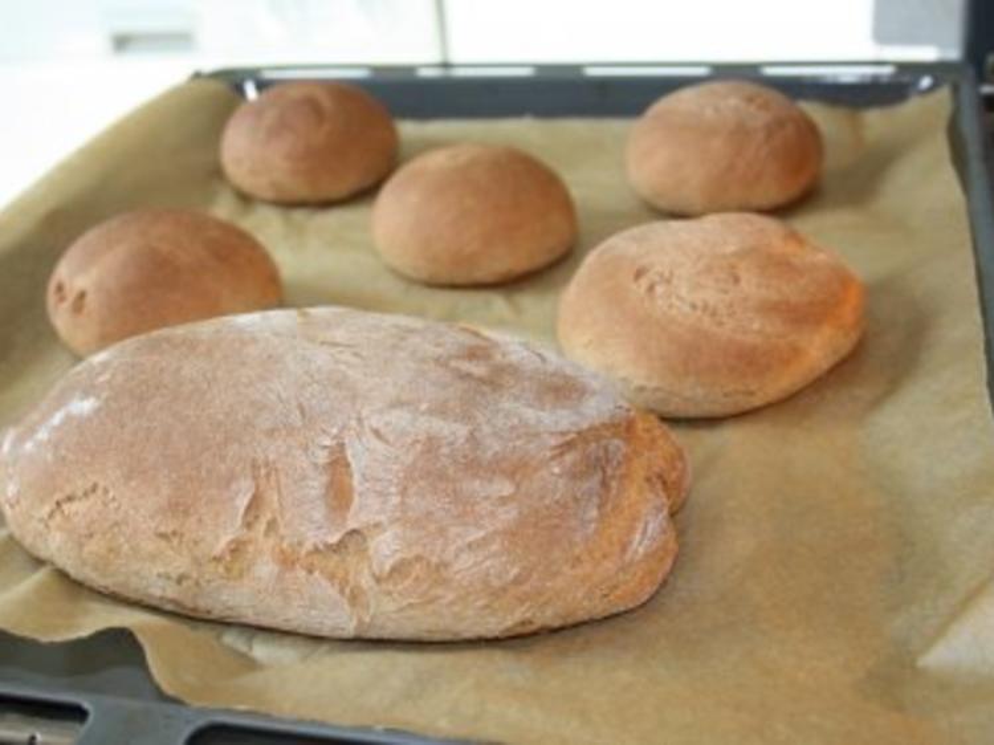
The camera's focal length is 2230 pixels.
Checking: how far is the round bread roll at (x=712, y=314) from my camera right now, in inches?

The round bread roll at (x=712, y=314) sits about 33.2 in away.

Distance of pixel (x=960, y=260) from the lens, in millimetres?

Depth: 884 mm.

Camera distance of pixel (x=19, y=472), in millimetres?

765 mm, roughly.

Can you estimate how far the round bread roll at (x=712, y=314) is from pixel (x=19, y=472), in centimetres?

Close to 26.4 cm.

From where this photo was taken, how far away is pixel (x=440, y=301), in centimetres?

Depth: 95.0 cm.

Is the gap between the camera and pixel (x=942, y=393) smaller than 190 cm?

yes

